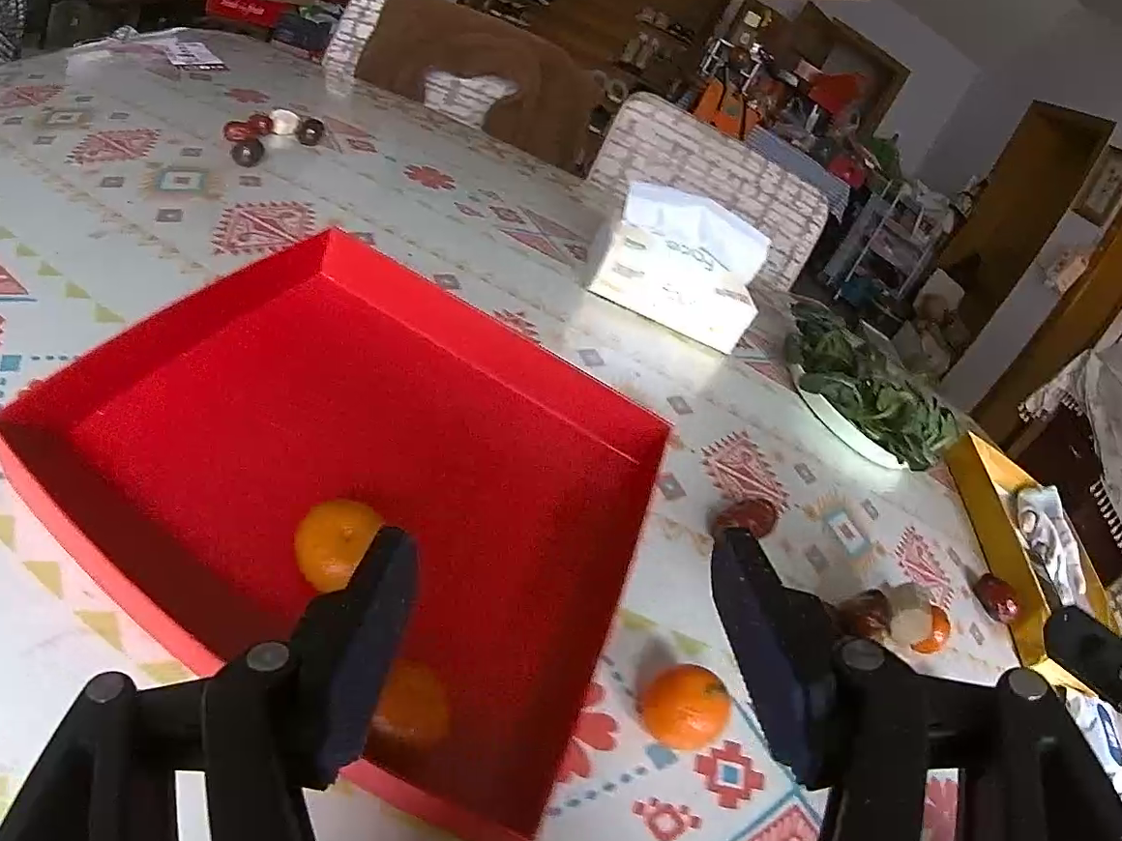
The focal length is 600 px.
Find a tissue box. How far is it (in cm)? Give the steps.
Position in the image: (646, 273)
Opposite edges: (654, 321), (689, 247)
Apparent size = √((689 - 654)² + (321 - 247)²) = 82 px
Actual size ≈ 6.8 cm
Distance from the camera = focal length × actual size / apparent size = 600 × 6.8 / 82 = 49.8 cm
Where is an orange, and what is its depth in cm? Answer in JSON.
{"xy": [684, 705], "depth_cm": 19.7}
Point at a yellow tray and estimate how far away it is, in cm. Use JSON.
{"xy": [985, 474], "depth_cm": 50.2}
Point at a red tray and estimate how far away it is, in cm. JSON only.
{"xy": [173, 456], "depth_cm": 20.4}
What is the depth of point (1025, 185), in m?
2.748
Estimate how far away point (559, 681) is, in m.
0.205
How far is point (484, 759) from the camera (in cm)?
17.4
